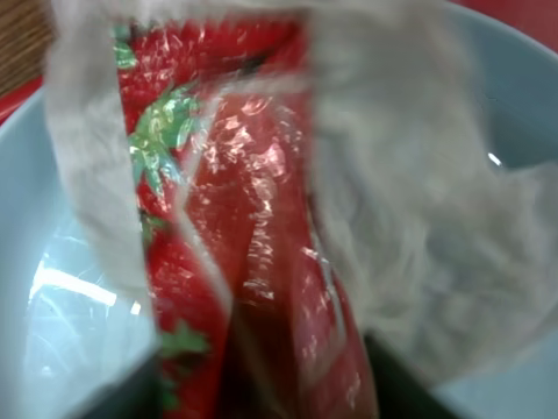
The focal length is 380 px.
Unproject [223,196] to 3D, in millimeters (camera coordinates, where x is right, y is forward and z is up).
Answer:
(-10, 70, 2)

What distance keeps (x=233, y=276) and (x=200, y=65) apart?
0.041 metres

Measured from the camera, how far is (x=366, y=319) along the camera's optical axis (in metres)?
0.090

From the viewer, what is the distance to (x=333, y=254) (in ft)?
0.284

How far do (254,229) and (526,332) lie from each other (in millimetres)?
79

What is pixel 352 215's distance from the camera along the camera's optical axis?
8.8 centimetres

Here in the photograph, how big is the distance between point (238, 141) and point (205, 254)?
0.022 m

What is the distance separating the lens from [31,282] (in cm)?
9.1

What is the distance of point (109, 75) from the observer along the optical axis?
80 millimetres

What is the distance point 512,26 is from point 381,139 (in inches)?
1.89

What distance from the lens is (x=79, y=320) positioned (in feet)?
0.305

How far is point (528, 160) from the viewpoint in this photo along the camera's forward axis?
0.344 ft

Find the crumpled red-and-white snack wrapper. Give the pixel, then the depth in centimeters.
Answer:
(251, 233), 7.1 centimeters

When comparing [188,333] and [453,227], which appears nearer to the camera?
[188,333]

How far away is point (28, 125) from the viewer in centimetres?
8.1

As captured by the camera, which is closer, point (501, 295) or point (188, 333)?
point (188, 333)

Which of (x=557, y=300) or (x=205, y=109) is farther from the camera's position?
(x=557, y=300)

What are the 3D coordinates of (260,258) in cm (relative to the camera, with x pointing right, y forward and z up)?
(-0.3, 7.1, -0.9)
